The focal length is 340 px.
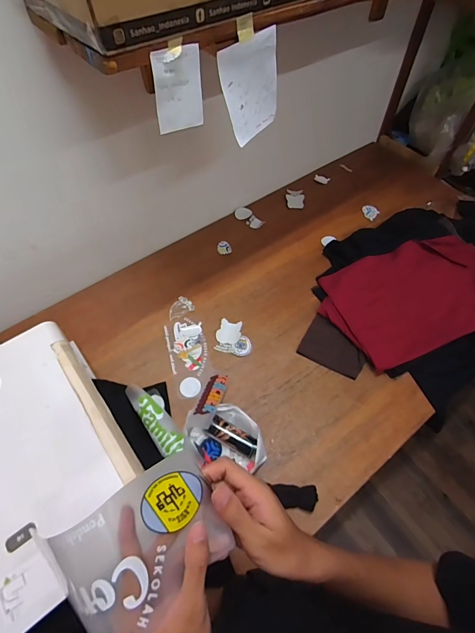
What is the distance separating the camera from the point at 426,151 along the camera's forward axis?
51.70 inches

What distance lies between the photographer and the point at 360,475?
0.78 metres

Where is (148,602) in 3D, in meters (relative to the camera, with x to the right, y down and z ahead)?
(-0.070, 0.225, 0.264)

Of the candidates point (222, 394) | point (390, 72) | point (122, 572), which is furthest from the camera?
point (390, 72)

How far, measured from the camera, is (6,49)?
0.69m

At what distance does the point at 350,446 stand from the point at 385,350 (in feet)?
0.89

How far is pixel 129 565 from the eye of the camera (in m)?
0.26

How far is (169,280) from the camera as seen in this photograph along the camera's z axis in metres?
1.06

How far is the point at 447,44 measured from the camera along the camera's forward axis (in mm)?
1284

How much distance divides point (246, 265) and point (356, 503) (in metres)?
1.11

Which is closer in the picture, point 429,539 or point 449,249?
point 449,249

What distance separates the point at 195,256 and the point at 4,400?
661 mm

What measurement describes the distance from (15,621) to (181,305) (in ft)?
2.38

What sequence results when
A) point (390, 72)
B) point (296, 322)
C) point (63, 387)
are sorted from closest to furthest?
1. point (63, 387)
2. point (296, 322)
3. point (390, 72)

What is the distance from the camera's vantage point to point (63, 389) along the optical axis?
2.276 feet

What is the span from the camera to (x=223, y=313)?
989 millimetres

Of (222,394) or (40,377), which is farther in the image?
(222,394)

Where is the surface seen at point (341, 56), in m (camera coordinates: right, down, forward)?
(0.360, -0.897, 1.157)

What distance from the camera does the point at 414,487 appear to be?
146.1cm

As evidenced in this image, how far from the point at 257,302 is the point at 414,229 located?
605mm

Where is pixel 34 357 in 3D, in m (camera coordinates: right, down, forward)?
(-0.441, 0.090, 0.728)

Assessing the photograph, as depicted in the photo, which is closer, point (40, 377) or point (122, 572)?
point (122, 572)

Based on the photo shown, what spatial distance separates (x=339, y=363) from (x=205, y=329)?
0.38 metres
